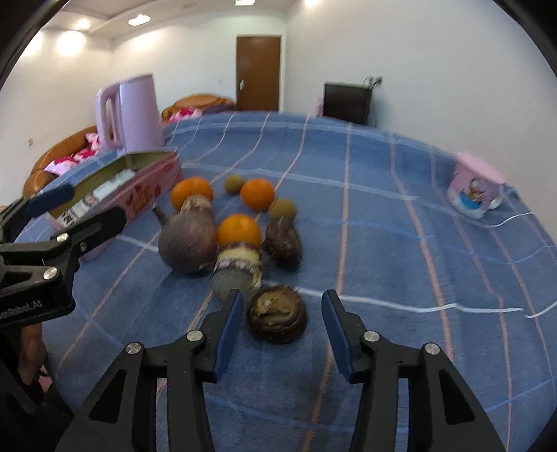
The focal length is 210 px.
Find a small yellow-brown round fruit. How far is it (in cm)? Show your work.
Position in the image: (283, 208)
Edge pixels: (269, 208), (296, 208)
Apparent size = 296 − 269 = 27 px
True size ≈ 2.6 cm
Depth = focal length × true size / apparent size = 210 × 2.6 / 27 = 20.2 cm
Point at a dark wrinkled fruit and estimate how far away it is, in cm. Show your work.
Position in the image: (277, 316)
Edge pixels: (247, 322), (305, 309)
Apparent size = √((305 − 247)² + (322 − 309)²) = 59 px
True size ≈ 3.4 cm
Depth = focal length × true size / apparent size = 210 × 3.4 / 59 = 12.1 cm
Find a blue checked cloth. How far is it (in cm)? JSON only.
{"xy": [424, 273], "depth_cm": 15.6}
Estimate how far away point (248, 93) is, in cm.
344.8
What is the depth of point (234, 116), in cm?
42.9
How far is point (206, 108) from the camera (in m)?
2.94
